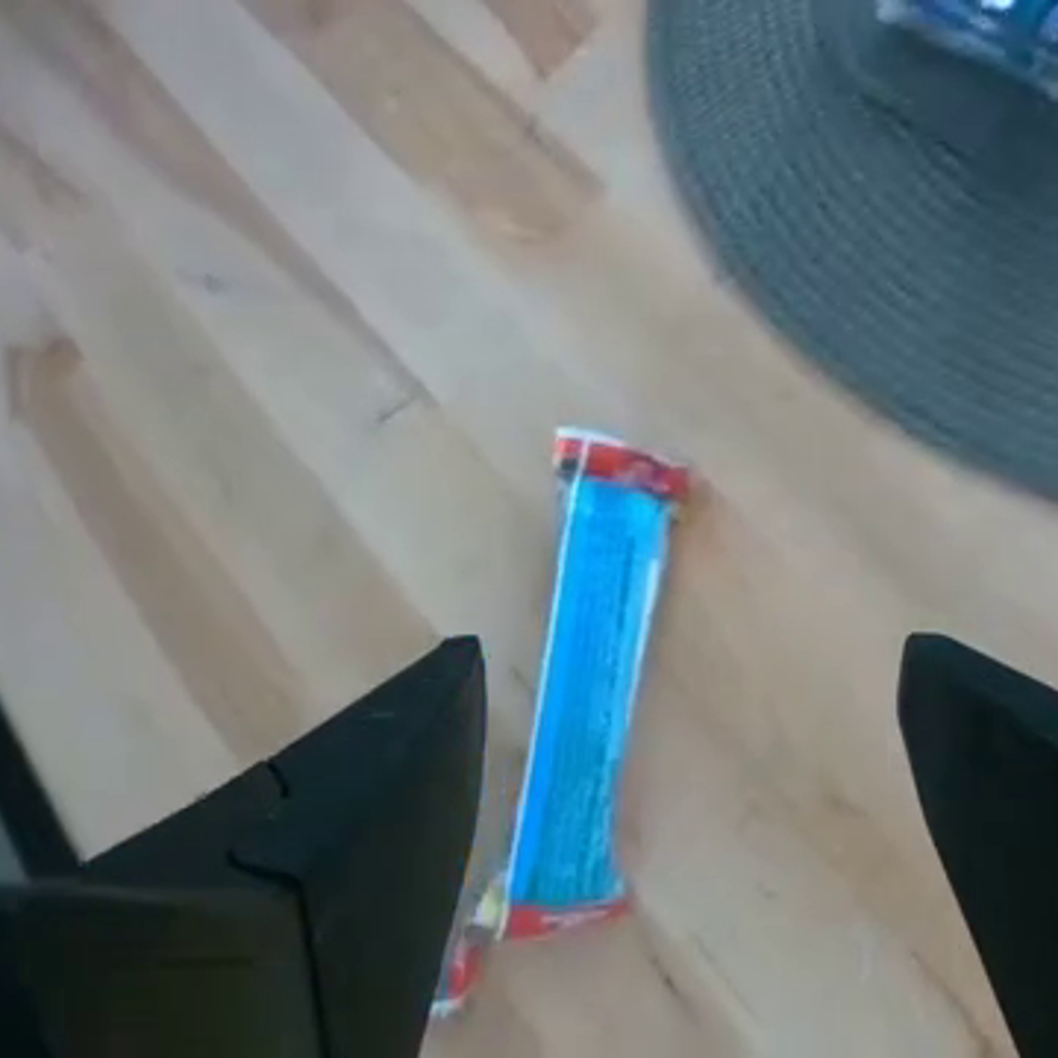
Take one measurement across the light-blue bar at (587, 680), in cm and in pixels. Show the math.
Real size ≈ 13.0 cm
Endpoints: (532, 935), (637, 450)
Apparent size = √((637 - 532)² + (935 - 450)²) = 496 px
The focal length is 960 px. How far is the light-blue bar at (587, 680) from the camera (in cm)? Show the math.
Depth = focal length × real size / apparent size = 960 × 13.0 / 496 = 25.2 cm
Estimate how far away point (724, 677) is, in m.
0.258
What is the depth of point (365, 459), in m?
0.309
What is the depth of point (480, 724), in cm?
10.3
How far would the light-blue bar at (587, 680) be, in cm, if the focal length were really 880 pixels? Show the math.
Depth = focal length × real size / apparent size = 880 × 13.0 / 496 = 23.1 cm
